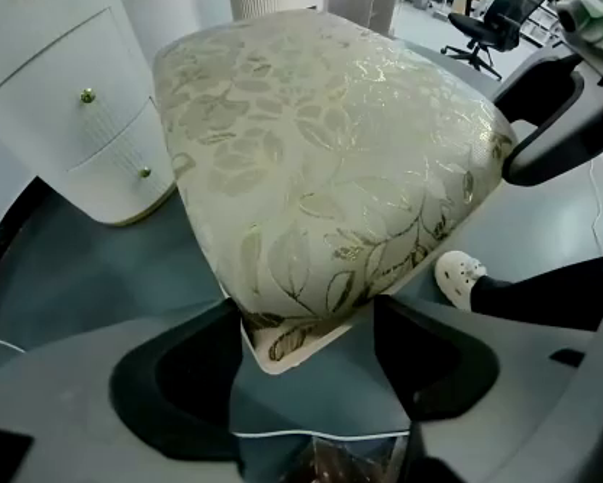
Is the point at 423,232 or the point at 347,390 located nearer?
the point at 423,232

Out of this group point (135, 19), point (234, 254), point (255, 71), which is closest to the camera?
point (234, 254)

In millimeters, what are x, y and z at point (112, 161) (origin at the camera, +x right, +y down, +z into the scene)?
(-344, -126, 304)

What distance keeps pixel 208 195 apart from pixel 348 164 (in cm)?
6.4

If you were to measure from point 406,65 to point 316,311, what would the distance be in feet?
0.522

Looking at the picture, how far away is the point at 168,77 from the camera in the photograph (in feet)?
0.356

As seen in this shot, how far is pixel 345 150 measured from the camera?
3.71 inches

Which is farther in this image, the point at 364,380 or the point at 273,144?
the point at 364,380

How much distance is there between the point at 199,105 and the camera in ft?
0.331

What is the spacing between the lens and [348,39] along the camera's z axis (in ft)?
0.368

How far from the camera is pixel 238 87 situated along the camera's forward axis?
10.3 centimetres

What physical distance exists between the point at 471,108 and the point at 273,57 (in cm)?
15.5

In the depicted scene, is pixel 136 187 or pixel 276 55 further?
pixel 136 187

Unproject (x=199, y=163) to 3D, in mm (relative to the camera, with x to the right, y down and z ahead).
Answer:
(-49, -36, 93)

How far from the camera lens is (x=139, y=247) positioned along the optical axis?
19.82 inches

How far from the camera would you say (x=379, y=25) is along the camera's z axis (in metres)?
1.305

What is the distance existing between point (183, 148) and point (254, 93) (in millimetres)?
50

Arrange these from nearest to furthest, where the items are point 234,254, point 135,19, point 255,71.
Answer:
point 234,254 < point 255,71 < point 135,19

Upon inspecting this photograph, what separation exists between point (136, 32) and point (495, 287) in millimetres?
905

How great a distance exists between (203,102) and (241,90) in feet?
0.075

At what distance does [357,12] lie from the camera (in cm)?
98.3

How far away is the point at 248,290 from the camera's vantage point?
0.079 m

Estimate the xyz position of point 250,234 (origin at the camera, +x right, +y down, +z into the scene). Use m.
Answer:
(-0.019, -0.002, 0.082)
